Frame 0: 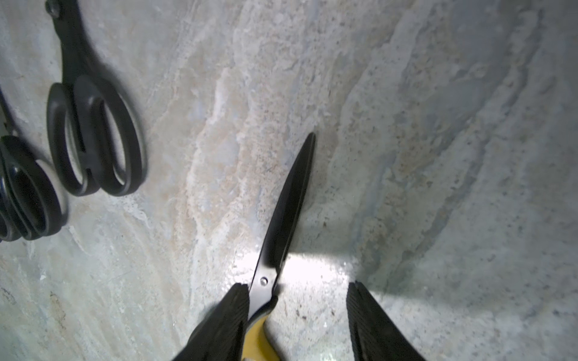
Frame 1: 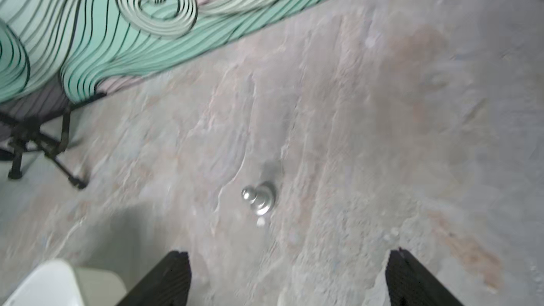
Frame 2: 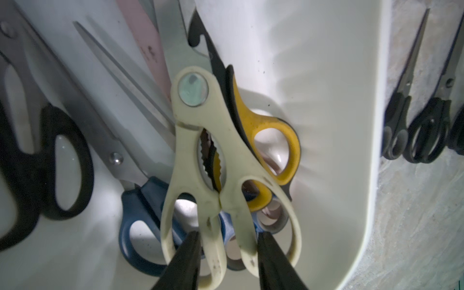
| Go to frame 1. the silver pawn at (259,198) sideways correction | 0.024 meters left |
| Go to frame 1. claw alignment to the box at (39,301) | 0.264 meters left and 0.202 meters down |
